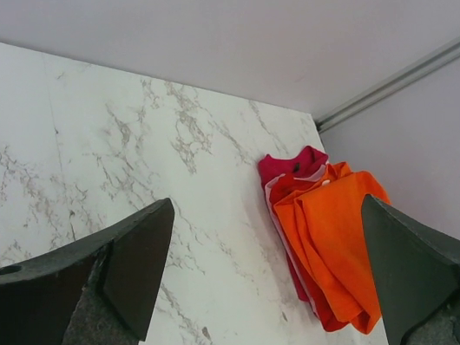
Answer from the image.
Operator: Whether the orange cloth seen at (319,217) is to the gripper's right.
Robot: Yes
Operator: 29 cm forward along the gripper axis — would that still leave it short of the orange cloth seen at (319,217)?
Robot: No
